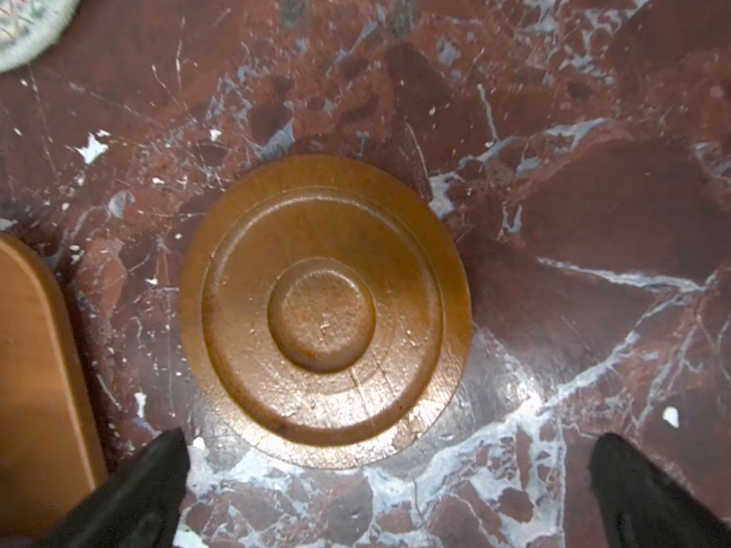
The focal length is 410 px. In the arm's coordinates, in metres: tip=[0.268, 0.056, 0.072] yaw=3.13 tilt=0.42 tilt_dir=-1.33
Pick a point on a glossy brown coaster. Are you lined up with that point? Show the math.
Glossy brown coaster: at (324, 314)
Spot straight below the gripper: (396, 354)
Gap right in the picture ~ -0.029 m
Gap up in the picture ~ 0.012 m
Picture right, in the arm's axes = (cos(yaw), sin(yaw)) = (cos(3.13), sin(3.13)) = (-1.000, 0.012)
Picture up, in the arm's axes = (-sin(yaw), cos(yaw)) = (-0.012, -1.000)
Move = gap right * picture right + gap up * picture up = -0.029 * (-1.000, 0.012) + 0.012 * (-0.012, -1.000) = (0.029, -0.012) m
Goal = tip + move = (0.268, 0.056) + (0.029, -0.012) = (0.297, 0.044) m
Length of the move = sqrt(0.029**2 + (-0.012)**2) = 0.031 m
Lined up (within 0.02 m)? 0.031 >= 0.02, so no
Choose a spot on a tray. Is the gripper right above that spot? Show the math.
Tray: at (8, 292)
Spot straight below the gripper: (396, 354)
Gap right in the picture ~ -0.160 m
Gap up in the picture ~ 0.018 m
Picture right, in the arm's axes = (cos(yaw), sin(yaw)) = (cos(3.13), sin(3.13)) = (-1.000, 0.012)
Picture up, in the arm's axes = (-sin(yaw), cos(yaw)) = (-0.012, -1.000)
Move = gap right * picture right + gap up * picture up = -0.160 * (-1.000, 0.012) + 0.018 * (-0.012, -1.000) = (0.160, -0.020) m
Goal = tip + move = (0.268, 0.056) + (0.160, -0.020) = (0.428, 0.036) m
Length of the move = sqrt(0.160**2 + (-0.020)**2) = 0.161 m
Lined up (within 0.02 m)? 0.161 >= 0.02, so no
